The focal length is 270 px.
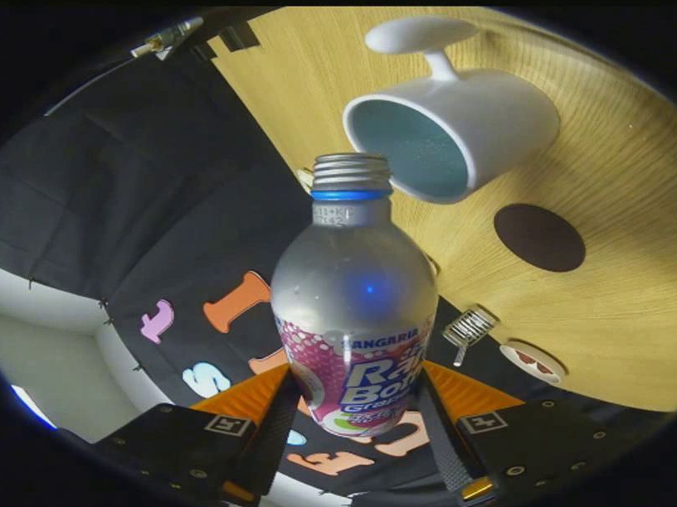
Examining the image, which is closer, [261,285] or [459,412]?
[459,412]

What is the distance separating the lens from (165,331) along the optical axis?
0.774 meters

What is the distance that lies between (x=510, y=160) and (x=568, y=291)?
6.89 inches

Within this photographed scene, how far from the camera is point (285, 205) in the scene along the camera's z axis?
838 millimetres

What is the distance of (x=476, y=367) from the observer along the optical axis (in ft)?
2.170

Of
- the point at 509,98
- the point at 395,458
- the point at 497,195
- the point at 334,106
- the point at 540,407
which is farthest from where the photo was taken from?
the point at 395,458

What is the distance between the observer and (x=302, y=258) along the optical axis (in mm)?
93

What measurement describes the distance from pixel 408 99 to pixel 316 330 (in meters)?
0.103

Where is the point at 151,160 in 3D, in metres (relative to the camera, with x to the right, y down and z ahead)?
(-0.522, -0.309, 0.584)

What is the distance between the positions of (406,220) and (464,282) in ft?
0.467

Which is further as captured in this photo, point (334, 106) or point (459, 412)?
point (334, 106)

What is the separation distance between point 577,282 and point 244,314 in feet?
2.645

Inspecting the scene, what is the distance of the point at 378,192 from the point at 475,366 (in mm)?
801

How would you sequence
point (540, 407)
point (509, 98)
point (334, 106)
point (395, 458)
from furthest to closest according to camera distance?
point (395, 458), point (334, 106), point (509, 98), point (540, 407)

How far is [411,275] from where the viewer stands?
0.091 metres

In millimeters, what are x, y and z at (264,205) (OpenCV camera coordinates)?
(-239, -181, 841)

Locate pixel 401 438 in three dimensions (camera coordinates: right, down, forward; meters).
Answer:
(0.190, 0.643, 0.625)

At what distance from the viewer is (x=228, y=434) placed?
0.063 metres

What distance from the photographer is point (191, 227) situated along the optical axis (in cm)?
83.1

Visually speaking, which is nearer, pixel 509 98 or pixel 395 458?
pixel 509 98

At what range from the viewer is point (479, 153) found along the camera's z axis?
88 millimetres

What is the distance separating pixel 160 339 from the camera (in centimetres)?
77.0

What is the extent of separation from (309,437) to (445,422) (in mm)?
817
